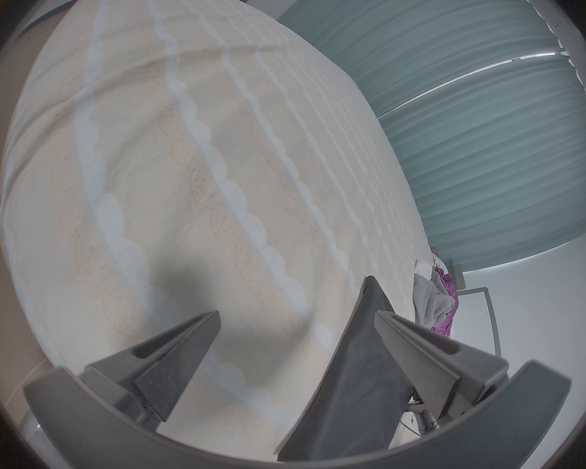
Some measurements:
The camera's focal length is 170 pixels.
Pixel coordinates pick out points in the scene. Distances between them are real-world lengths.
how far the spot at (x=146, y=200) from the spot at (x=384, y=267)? 329 mm.
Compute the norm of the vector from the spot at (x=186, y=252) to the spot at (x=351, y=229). 196 mm.
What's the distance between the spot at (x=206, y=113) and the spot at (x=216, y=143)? 32 mm.
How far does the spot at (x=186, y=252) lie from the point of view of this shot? 88 mm.
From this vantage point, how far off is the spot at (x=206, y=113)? 113 mm.
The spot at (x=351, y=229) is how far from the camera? 224 mm.
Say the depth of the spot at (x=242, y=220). 119 mm.
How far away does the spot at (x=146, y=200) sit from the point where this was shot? 77 mm.
